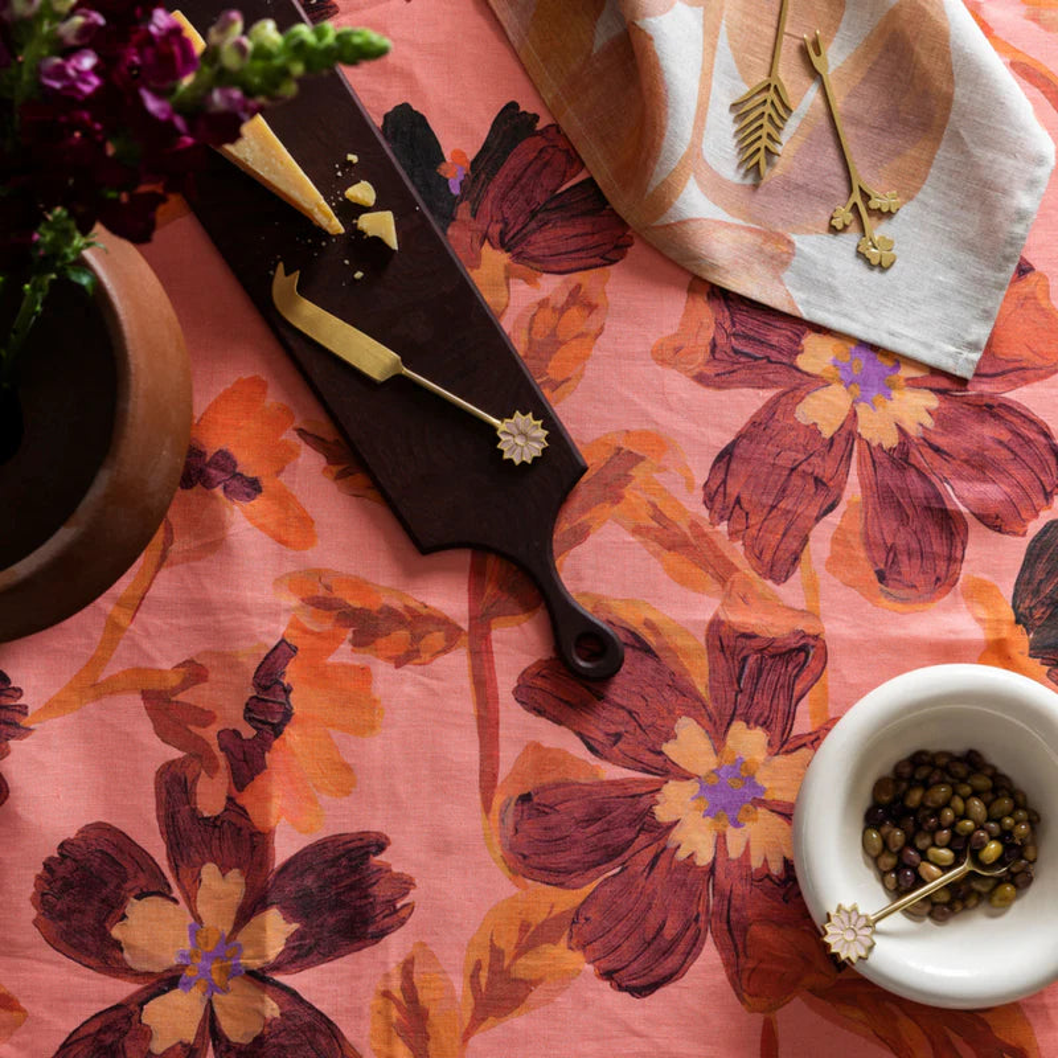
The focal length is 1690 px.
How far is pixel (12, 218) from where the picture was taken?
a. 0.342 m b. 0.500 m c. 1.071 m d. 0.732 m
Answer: d
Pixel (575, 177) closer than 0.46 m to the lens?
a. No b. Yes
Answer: a
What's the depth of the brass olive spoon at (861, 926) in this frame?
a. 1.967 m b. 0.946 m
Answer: b
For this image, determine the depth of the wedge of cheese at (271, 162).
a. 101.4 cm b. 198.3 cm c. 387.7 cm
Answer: a
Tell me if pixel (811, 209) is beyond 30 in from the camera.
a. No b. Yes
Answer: b
